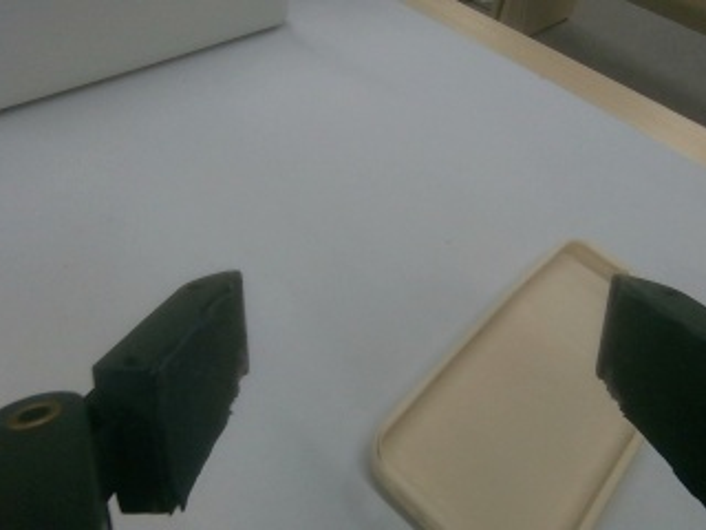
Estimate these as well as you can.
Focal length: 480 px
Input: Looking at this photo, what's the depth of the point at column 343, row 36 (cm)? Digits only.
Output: 38.8
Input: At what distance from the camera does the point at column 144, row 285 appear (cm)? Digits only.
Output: 23.1
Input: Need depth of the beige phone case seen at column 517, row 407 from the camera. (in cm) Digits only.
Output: 20.1
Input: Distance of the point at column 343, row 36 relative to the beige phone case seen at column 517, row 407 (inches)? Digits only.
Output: 12.6
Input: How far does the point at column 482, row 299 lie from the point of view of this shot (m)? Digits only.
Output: 0.238
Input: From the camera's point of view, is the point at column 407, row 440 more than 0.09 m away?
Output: yes
